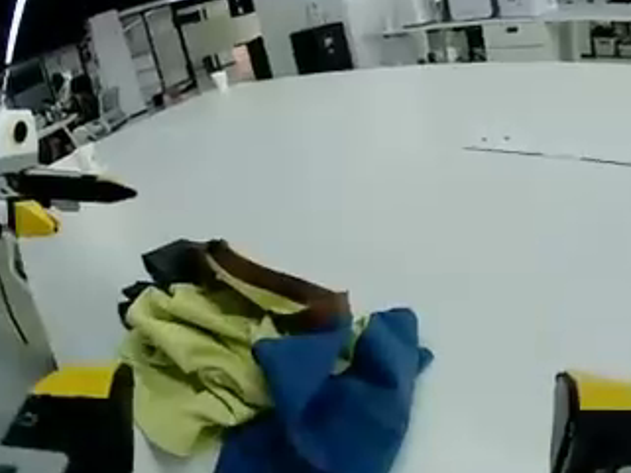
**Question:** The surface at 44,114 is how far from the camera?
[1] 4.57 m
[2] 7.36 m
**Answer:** [1] 4.57 m

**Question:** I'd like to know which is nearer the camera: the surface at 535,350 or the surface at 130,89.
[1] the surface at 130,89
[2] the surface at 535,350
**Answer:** [2] the surface at 535,350

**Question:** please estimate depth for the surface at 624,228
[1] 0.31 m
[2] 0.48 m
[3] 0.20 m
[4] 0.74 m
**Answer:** [1] 0.31 m

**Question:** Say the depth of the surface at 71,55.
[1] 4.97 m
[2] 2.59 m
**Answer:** [1] 4.97 m

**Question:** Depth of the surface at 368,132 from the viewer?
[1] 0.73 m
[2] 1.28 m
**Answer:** [1] 0.73 m

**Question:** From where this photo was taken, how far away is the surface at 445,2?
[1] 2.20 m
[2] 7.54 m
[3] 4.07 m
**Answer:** [1] 2.20 m

